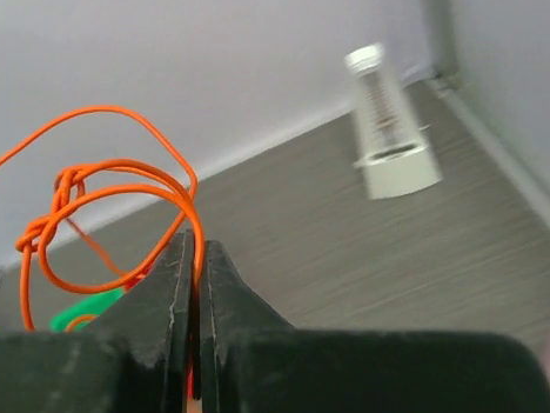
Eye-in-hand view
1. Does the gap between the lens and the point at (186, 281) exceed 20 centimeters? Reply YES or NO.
NO
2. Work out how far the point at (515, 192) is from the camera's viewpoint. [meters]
about 0.648 meters
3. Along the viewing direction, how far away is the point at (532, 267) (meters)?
about 0.591 meters
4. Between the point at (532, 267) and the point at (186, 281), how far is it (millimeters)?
about 571 millimeters
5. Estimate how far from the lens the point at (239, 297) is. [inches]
about 3.7 inches
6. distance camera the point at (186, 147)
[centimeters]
about 84.2 centimeters
